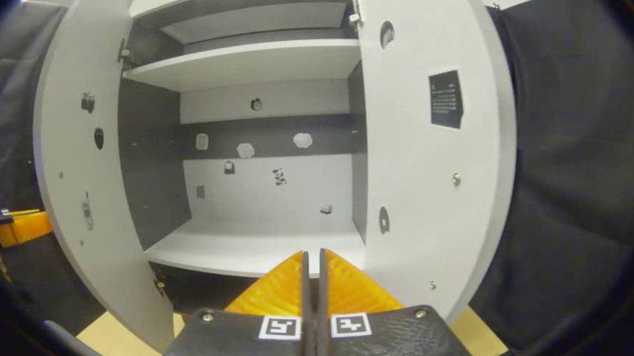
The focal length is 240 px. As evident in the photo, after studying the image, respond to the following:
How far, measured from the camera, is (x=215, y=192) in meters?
0.679

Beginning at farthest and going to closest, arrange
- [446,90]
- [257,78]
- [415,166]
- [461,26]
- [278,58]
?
[257,78] > [278,58] > [415,166] > [446,90] > [461,26]

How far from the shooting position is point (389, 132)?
0.267 meters

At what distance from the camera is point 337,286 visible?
0.104 m

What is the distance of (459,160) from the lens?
0.132 meters

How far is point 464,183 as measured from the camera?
0.129m

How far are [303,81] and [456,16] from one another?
56.8 cm

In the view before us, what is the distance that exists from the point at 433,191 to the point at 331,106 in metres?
0.529

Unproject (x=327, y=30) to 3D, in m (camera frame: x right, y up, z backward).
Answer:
(0.035, 0.503, -0.567)

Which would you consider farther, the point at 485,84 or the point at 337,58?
the point at 337,58

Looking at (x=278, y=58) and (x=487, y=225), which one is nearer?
(x=487, y=225)

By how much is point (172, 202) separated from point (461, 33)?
74.3cm

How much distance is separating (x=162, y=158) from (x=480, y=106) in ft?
2.244

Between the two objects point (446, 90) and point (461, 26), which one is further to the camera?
point (446, 90)

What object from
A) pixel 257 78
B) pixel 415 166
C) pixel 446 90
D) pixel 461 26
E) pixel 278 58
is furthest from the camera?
pixel 257 78

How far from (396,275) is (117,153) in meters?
0.566

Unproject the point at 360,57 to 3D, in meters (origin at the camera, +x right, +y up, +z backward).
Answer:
(0.092, 0.281, -0.412)

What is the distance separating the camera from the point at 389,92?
245 mm

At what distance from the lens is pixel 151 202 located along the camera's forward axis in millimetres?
489

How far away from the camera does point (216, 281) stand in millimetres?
617

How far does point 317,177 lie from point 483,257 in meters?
0.593

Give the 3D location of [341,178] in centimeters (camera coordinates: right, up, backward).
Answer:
(7.5, -0.2, -69.9)

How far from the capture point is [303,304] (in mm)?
87
